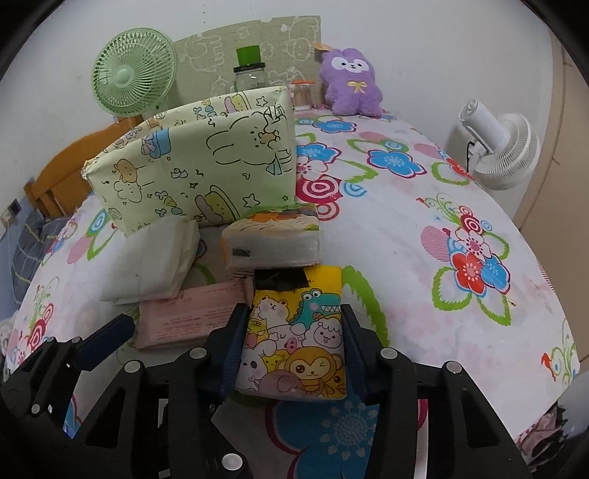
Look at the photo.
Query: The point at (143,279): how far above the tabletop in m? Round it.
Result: 0.02
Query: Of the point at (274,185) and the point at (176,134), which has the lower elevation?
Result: point at (274,185)
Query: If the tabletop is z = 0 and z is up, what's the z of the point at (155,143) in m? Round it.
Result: 0.09
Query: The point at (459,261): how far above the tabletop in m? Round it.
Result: 0.00
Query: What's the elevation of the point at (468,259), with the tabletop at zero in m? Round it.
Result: 0.00
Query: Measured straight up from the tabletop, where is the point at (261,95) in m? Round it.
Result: 0.09
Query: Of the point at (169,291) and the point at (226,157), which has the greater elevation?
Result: point at (226,157)
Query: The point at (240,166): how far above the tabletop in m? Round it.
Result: 0.06
